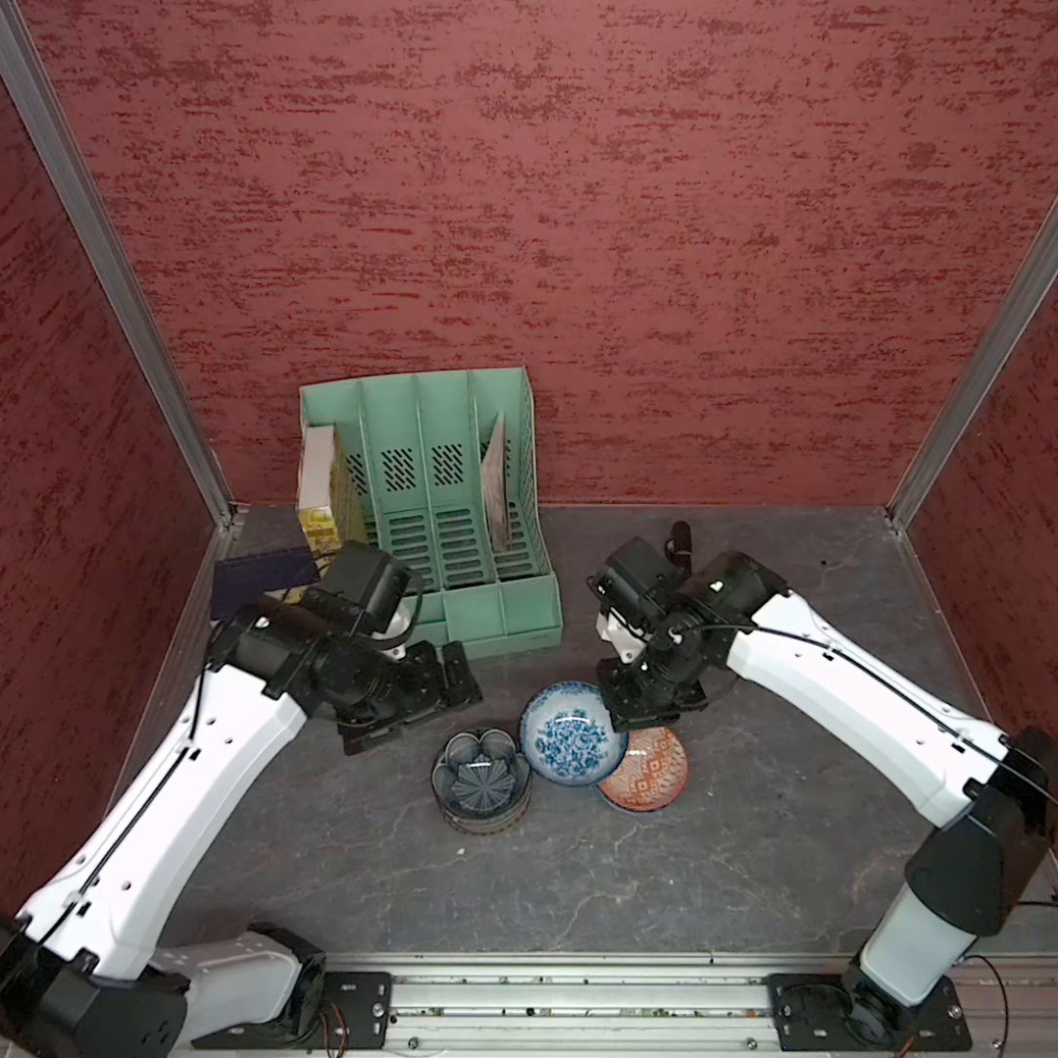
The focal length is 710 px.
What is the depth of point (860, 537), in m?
1.199
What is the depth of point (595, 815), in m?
0.896
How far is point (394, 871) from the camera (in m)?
0.851
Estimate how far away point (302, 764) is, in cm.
93.6
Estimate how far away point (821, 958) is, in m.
0.793
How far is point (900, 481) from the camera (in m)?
1.228
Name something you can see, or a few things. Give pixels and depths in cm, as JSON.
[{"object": "white green lattice bowl", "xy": [490, 828], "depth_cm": 80.9}, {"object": "thin book in organizer", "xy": [499, 494], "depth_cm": 112.5}, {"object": "aluminium mounting rail", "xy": [448, 1013], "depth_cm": 77.0}]
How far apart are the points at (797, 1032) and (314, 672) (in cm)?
64.6
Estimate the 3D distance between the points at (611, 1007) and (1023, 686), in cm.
69.8
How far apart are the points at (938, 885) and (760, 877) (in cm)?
39.5
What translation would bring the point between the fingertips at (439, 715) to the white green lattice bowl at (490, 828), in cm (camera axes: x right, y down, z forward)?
4.8, 14.4, 7.7
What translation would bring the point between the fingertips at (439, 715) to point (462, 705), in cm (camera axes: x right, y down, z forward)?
3.3, -2.8, -9.6
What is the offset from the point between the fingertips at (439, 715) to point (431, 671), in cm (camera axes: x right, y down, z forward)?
0.5, -5.8, -9.0
